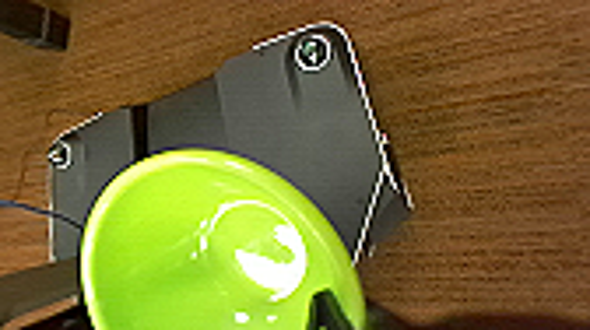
Question: what is distance of the spot at pixel (x=384, y=272) to the camera
Give it in centimetres. Leave out the unit.
Answer: 68.7

Question: what is distance of the spot at pixel (x=398, y=86) to the camera
Give it in centimetres. Leave out the unit.
Answer: 67.4

Question: what is distance of the spot at pixel (x=423, y=64) to the camera
Give it in centimetres. Leave out the unit.
Answer: 66.7

Question: what is distance of the spot at pixel (x=75, y=149) to the camera
Give it in centimetres. Leave out the unit.
Answer: 63.5

Question: what is distance of the spot at pixel (x=275, y=54) to the camera
Give it in centimetres. Leave out the unit.
Answer: 49.0

Question: what is distance of the spot at pixel (x=128, y=149) to the camera
Give it in centimetres. Leave out the unit.
Answer: 59.5

